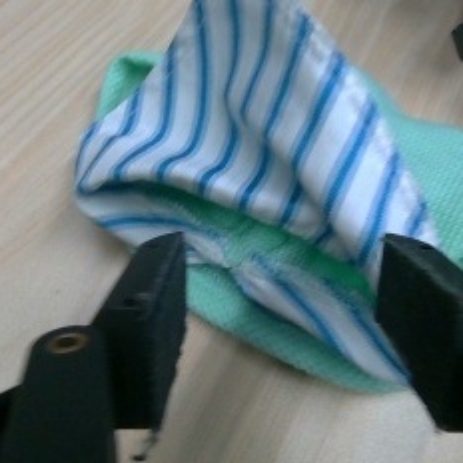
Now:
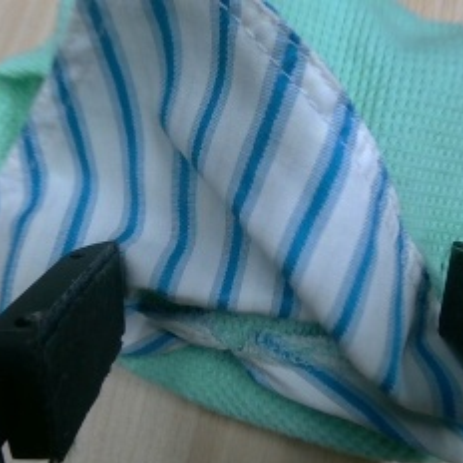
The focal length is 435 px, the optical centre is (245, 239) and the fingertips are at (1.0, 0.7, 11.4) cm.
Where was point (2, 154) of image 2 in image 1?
[108, 105]
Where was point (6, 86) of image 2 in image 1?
[126, 67]
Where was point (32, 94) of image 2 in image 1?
[144, 74]
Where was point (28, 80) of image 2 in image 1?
[142, 67]
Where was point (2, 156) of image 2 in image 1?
[111, 106]
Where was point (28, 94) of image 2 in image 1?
[138, 76]
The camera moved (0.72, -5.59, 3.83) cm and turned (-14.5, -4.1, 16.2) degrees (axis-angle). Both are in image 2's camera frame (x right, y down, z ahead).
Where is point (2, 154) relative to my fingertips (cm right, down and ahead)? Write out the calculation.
Match in image 1: (108, 105)
Lens distortion: small
Without the rotation = (108, 105) rotated by (14.5, 4.1, -16.2) degrees = (78, 23)
Disparity in y = 23 - 154 = -131 px
Pixels from centre = 23 - 239 = -216 px
Depth = (focal length · move down - pixels from centre · move ahead) / disparity = (435 · (-5.59) - (-216) · 3.83) / (-131) = (-2431.65 - (-827.28)) / (-131) = -1604.37 / (-131) = 12.2 cm
Right of the camera = (x - centre x) · depth / focal length = (2 - 245) · 12.2 / 435 = -6.8 cm
Down from the camera = (y - centre y) · depth / focal length = (154 - 239) · 12.2 / 435 = -2.4 cm
From the fingertips = (right, down, depth) - fingertips = (-6.8, -2.4, 12.2) - (1.0, 0.7, 11.4) = (-7.8, -3.1, 0.8) cm
Between the fingers? no
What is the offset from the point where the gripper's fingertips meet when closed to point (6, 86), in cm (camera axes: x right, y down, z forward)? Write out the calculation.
Match in image 1: (126, 67)
Lens distortion: small
Without the rotation = (126, 67) rotated by (14.5, 4.1, -16.2) degrees = (81, -27)
Disparity in y = -27 - 86 = -113 px
Pixels from centre = -27 - 239 = -266 px
Depth = (focal length · move down - pixels from centre · move ahead) / disparity = (435 · (-5.59) - (-266) · 3.83) / (-113) = (-2431.65 - (-1018.78)) / (-113) = -1412.87 / (-113) = 12.5 cm
Right of the camera = (x - centre x) · depth / focal length = (6 - 245) · 12.5 / 435 = -6.9 cm
Down from the camera = (y - centre y) · depth / focal length = (86 - 239) · 12.5 / 435 = -4.4 cm
From the fingertips = (right, down, depth) - fingertips = (-6.9, -4.4, 12.5) - (1.0, 0.7, 11.4) = (-7.9, -5.1, 1.1) cm
Between the fingers? no
